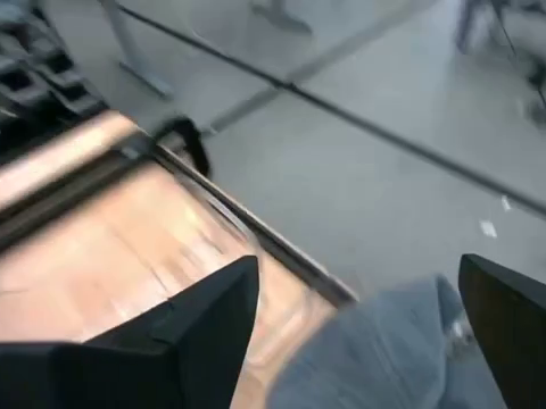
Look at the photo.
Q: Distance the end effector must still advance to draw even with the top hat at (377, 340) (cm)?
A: The approach depth from the fingertips to the top hat at (377, 340) is about 10.0 centimetres.
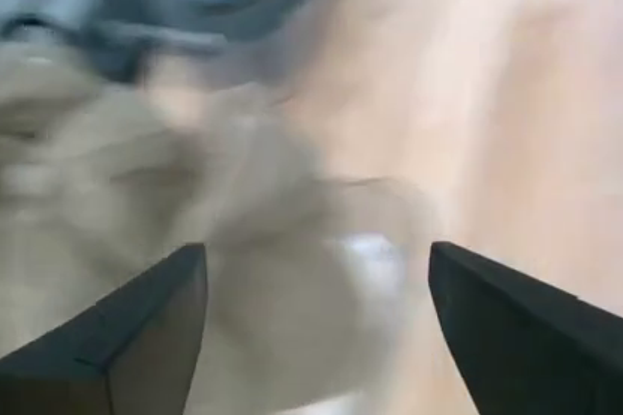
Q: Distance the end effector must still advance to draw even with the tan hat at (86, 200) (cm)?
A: The approach depth from the fingertips to the tan hat at (86, 200) is about 10.9 centimetres.
